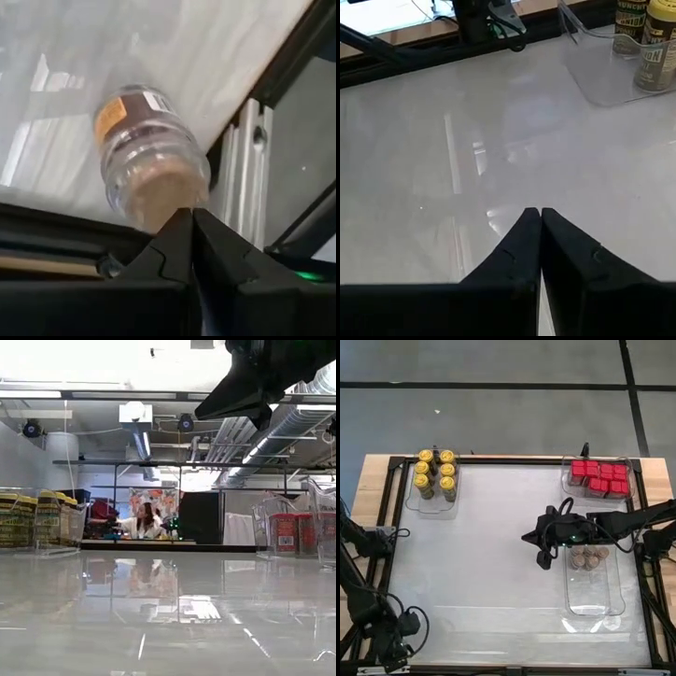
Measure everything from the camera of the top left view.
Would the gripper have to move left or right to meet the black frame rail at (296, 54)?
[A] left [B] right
B
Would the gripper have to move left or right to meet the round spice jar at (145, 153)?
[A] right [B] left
B
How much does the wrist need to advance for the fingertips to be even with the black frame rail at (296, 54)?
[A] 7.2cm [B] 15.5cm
A
